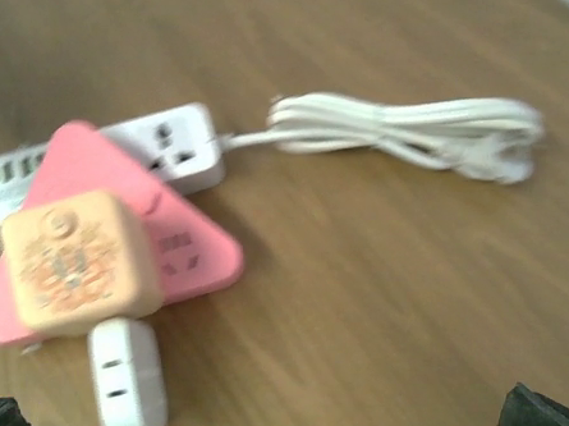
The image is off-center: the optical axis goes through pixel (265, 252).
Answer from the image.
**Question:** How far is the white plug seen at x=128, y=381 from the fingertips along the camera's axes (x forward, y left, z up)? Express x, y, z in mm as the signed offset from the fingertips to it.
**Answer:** (119, 59, -23)

